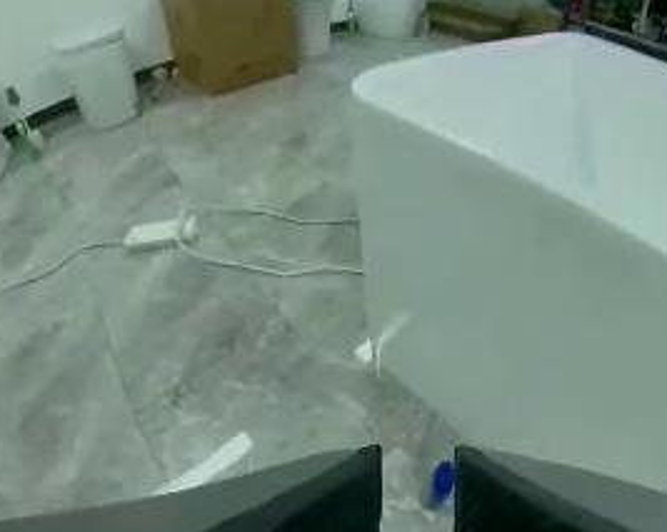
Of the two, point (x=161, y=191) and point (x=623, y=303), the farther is point (x=161, y=191).
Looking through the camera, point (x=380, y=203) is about 0.507 m away.
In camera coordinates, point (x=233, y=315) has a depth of 0.945 m.
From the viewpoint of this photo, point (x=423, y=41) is 2.708 m away.
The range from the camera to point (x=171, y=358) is 0.877 m.
